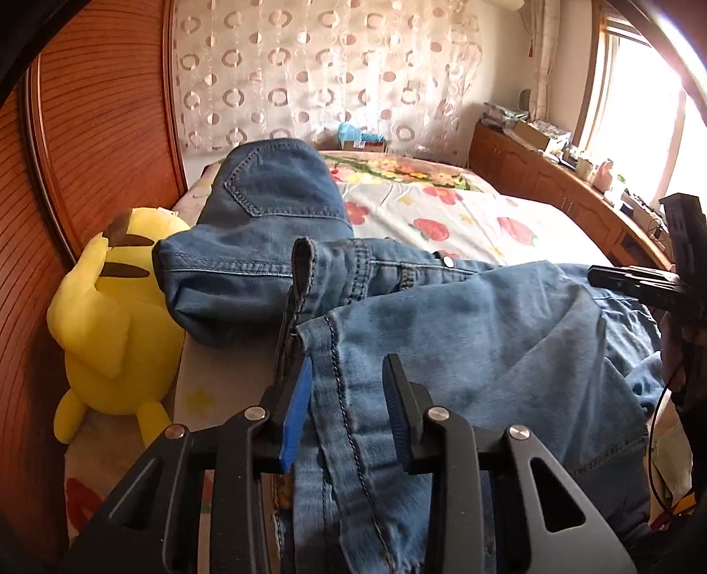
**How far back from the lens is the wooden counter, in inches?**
about 48.9 in

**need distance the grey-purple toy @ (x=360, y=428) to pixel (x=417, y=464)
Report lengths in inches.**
not visible

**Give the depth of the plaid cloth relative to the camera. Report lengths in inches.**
not in frame

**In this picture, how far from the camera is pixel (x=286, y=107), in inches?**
about 61.6 in

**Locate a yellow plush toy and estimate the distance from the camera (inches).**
(x=110, y=304), 10.9 in

